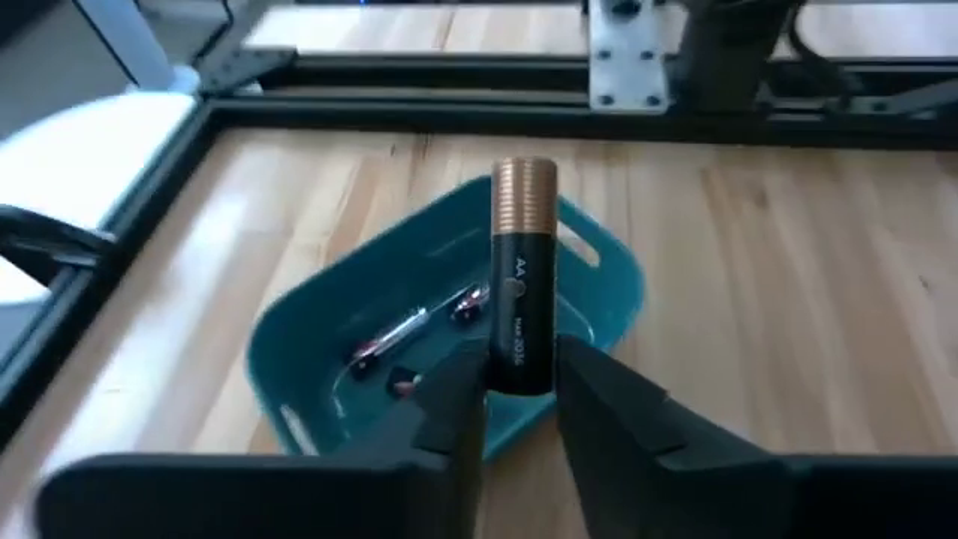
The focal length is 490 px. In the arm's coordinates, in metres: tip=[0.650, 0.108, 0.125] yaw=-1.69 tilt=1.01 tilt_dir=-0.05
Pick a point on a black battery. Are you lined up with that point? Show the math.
Black battery: pixel (523, 285)
Going straight down, the gripper lands at: (526, 358)
Gap right in the image ≈ 0.000 m
Gap up in the image ≈ 0.009 m
Image right, in the arm's axes = (cos(yaw), sin(yaw)) = (cos(-1.69), sin(-1.69)) = (-0.119, -0.993)
Image up, in the arm's axes = (-sin(yaw), cos(yaw)) = (0.993, -0.119)
Move = gap right × image right + gap up × image up = 0.000 × (-0.119, -0.993) + 0.009 × (0.993, -0.119) = (0.009, -0.001) m
Target = tip + move = (0.650, 0.108) + (0.009, -0.001) = (0.659, 0.107) m
Distance to move = √(0.009² + (-0.001)²) = 0.009 m
Lined up (within 0.02 m)? 0.009 < 0.02, so yes
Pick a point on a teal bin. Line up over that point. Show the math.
Teal bin: pixel (313, 352)
Going straight down, the gripper lands at: (526, 358)
Gap right in the image ≈ -0.101 m
Gap up in the image ≈ 0.058 m
Image right, in the arm's axes = (cos(yaw), sin(yaw)) = (cos(-1.69), sin(-1.69)) = (-0.119, -0.993)
Image up, in the arm's axes = (-sin(yaw), cos(yaw)) = (0.993, -0.119)
Move = gap right × image right + gap up × image up = -0.101 × (-0.119, -0.993) + 0.058 × (0.993, -0.119) = (0.070, 0.093) m
Target = tip + move = (0.650, 0.108) + (0.070, 0.093) = (0.720, 0.201) m
Distance to move = √(0.070² + 0.093²) = 0.116 m
Lined up to begin with (within 0.02 m)? 0.116 ≥ 0.02, so no
